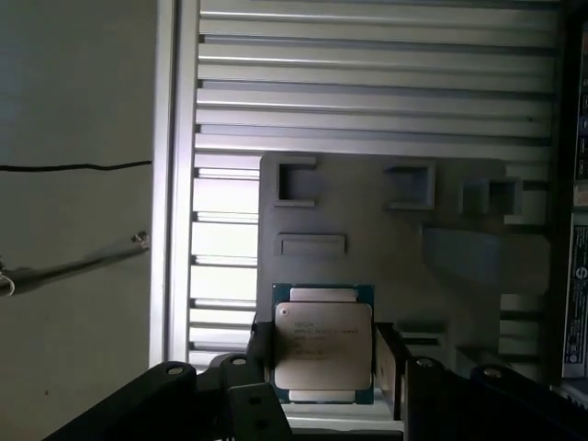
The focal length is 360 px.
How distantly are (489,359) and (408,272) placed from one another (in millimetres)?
101

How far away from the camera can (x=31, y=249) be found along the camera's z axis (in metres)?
1.171

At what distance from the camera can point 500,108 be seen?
321mm

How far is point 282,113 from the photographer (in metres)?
0.323

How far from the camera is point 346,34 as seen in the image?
32.0 centimetres

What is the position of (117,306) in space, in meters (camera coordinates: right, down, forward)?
(-0.575, 0.264, 1.167)

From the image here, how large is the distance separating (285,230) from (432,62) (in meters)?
0.198

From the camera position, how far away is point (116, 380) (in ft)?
3.867

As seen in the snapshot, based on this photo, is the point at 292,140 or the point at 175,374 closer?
the point at 175,374

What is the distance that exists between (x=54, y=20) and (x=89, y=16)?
0.113 metres

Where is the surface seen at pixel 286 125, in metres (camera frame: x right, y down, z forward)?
(-0.008, -0.089, 0.324)

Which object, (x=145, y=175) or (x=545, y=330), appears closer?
(x=545, y=330)

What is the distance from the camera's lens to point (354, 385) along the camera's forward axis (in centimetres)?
15.6

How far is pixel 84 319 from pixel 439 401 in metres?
1.327

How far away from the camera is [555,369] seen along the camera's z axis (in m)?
0.313

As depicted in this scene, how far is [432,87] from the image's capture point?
32.1cm

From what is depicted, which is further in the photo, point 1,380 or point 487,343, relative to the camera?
point 1,380
